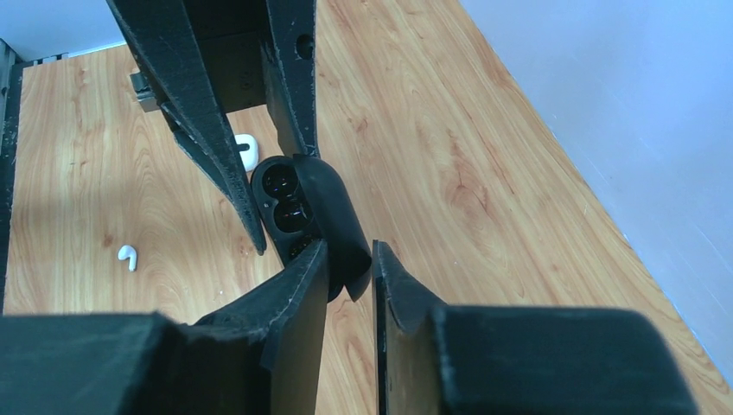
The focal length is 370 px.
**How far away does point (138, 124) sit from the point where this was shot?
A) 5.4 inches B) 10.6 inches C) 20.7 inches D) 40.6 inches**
C

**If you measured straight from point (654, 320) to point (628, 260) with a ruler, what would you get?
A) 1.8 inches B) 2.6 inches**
B

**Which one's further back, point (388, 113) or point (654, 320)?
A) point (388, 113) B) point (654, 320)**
A

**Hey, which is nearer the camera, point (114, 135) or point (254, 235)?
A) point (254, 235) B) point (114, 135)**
A

